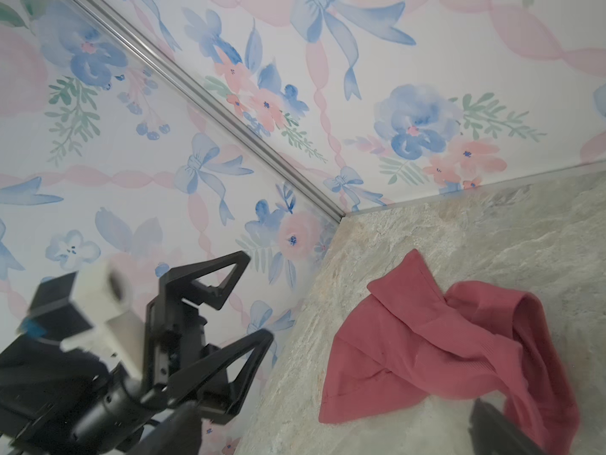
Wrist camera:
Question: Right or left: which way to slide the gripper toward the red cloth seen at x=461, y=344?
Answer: right

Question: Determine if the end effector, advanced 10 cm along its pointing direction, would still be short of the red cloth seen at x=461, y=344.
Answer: yes

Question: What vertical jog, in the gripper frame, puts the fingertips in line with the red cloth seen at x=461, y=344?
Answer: 14.8 cm down

